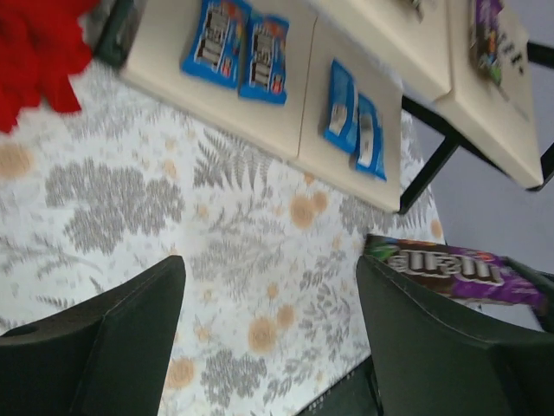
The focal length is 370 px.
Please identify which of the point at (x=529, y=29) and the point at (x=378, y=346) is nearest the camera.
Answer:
point at (x=378, y=346)
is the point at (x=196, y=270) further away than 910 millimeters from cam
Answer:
nope
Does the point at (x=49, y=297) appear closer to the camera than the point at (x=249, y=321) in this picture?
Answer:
yep
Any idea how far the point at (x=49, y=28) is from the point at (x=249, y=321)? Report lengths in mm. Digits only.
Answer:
335
